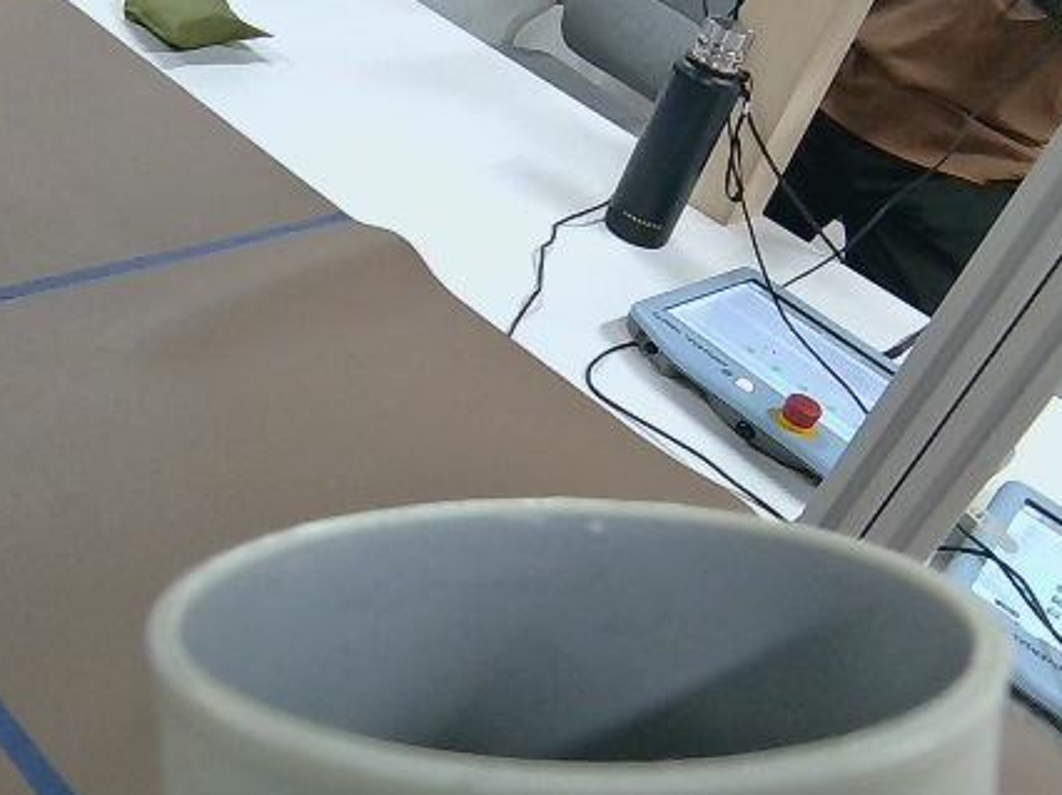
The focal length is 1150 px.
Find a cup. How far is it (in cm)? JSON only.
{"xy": [544, 733], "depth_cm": 15.6}
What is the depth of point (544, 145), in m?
1.241
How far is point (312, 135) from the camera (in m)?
1.080
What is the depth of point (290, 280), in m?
0.714
